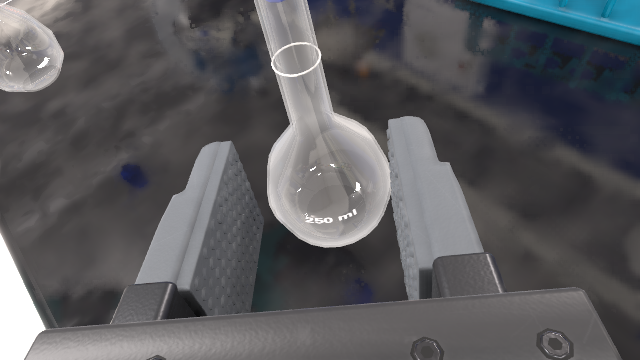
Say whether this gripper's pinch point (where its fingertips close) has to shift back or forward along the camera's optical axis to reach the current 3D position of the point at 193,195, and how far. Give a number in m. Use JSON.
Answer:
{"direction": "back", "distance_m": 0.027}

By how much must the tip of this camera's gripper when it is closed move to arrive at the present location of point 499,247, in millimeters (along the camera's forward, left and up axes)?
(102, -106, -41)

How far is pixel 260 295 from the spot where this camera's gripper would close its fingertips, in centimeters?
13.6

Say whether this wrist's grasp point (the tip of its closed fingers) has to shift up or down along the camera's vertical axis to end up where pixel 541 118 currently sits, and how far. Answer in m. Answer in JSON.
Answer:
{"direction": "up", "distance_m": 0.042}

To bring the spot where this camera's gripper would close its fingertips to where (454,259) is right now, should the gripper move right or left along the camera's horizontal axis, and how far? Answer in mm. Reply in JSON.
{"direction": "right", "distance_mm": 26}

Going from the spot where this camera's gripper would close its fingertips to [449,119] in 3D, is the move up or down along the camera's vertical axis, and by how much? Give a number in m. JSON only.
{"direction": "up", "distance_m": 0.043}

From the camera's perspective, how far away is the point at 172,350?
0.066 metres

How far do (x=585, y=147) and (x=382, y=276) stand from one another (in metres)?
0.160

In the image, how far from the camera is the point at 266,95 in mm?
341

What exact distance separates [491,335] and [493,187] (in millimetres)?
216

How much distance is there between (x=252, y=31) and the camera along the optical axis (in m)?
0.397

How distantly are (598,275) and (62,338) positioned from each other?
0.806 ft

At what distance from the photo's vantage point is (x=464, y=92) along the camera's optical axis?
0.306 metres

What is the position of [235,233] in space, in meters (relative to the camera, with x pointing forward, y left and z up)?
(0.113, 0.024, -0.015)

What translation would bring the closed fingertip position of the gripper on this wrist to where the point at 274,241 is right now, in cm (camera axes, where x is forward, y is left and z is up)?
(12.9, 2.9, -4.2)

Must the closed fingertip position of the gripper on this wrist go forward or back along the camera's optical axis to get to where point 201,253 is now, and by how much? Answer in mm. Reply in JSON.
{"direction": "back", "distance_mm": 40}

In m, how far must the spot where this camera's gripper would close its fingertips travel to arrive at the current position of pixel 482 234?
0.150

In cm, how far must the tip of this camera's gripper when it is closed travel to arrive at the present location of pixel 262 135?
19.2

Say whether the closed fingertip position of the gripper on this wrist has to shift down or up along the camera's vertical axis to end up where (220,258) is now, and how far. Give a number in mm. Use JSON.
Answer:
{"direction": "down", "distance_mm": 21}

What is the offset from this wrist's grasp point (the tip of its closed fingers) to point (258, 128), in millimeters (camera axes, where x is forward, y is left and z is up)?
(189, 49, 40)
